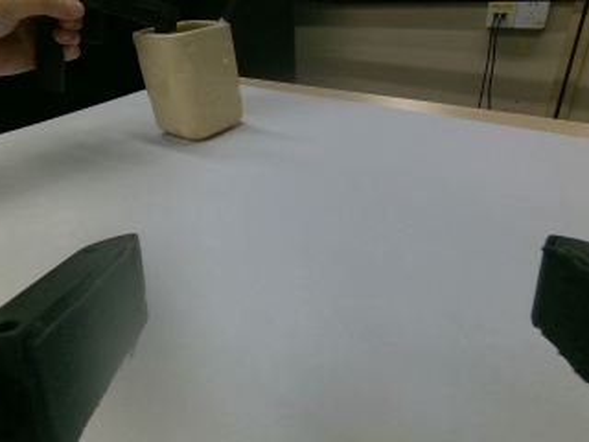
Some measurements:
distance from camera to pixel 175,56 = 382 mm
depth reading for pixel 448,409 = 159 mm
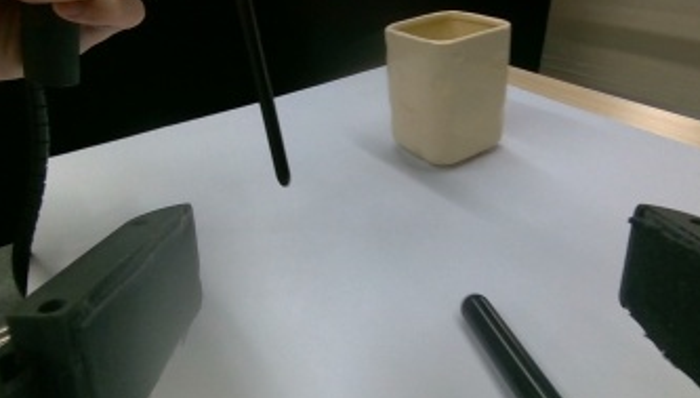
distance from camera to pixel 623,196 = 323 mm
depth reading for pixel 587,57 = 1485 mm
